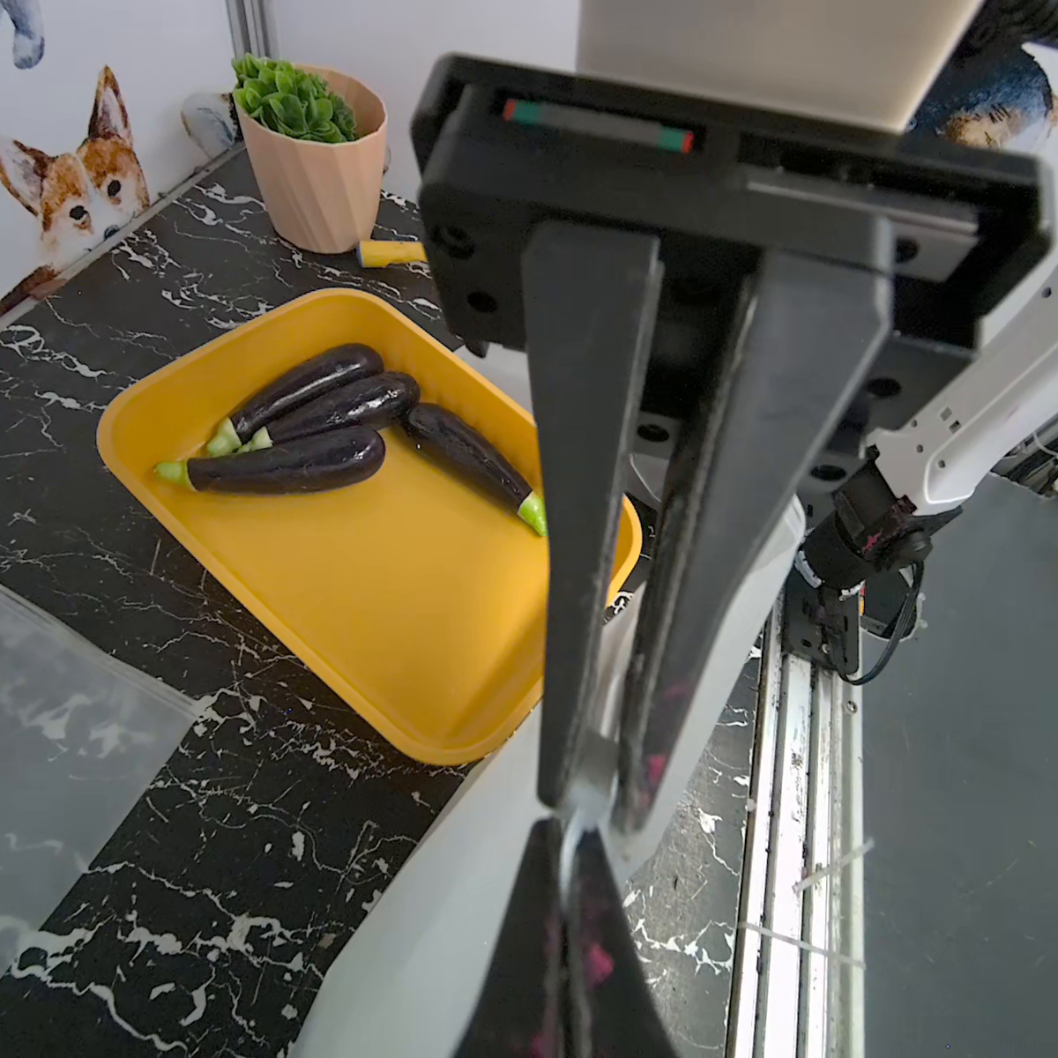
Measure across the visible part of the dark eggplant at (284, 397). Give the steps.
Real size ≈ 14.5 cm
Opposite edges: (214, 435), (374, 350)
Size in pixels = √((374 − 214)² + (435 − 350)²) = 181 px
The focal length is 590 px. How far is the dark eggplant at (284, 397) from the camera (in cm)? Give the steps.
Distance from the camera = focal length × real size ÷ size in pixels = 590 × 14.5 ÷ 181 = 47.3 cm
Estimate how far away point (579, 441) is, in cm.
8.5
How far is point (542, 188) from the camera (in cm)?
9.1
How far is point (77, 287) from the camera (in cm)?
53.6
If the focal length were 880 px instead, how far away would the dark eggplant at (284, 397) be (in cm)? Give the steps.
Distance from the camera = focal length × real size ÷ size in pixels = 880 × 14.5 ÷ 181 = 70.5 cm
